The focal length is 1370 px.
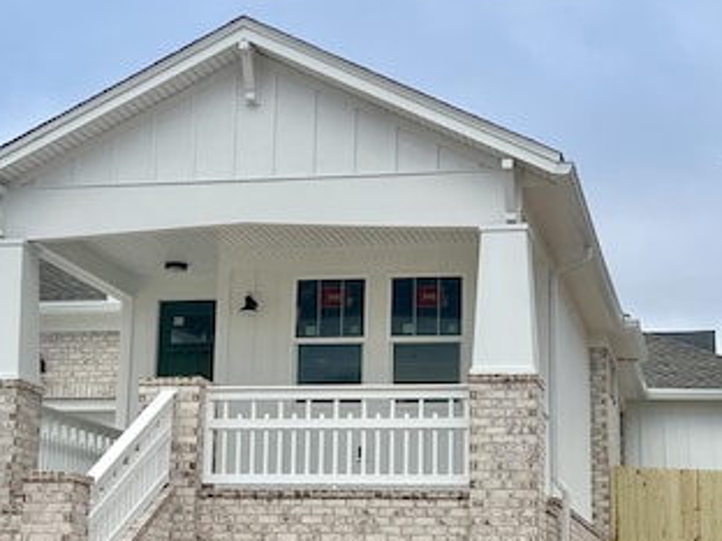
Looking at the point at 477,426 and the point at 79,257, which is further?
the point at 79,257

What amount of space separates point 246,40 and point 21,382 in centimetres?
379

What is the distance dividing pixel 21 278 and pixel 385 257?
3.70 metres

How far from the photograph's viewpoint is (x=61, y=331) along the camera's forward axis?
18340mm

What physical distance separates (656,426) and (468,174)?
12123 mm

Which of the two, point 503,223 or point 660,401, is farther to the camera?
point 660,401

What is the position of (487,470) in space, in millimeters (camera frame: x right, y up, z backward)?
(1059, -1684, -11593)

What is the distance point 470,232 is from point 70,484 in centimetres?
460

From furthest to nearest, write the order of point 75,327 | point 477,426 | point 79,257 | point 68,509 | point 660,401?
point 660,401, point 75,327, point 79,257, point 477,426, point 68,509

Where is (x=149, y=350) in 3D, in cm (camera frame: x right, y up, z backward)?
(-236, -89, -1523)

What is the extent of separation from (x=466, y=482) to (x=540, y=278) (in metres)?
3.13

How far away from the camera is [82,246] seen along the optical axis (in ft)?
44.7

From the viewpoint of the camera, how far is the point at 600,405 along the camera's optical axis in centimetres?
1815

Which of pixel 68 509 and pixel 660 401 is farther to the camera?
pixel 660 401

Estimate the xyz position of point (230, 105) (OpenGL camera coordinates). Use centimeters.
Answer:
(-123, 156, -1283)

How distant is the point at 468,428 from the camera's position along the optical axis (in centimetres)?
1173

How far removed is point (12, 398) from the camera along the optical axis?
12569 mm

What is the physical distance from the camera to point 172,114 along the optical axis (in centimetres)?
1296

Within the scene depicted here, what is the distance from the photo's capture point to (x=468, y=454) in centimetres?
1174

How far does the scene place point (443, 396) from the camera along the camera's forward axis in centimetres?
1206

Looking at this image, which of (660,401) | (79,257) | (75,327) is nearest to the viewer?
(79,257)

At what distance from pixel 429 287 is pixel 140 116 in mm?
3439
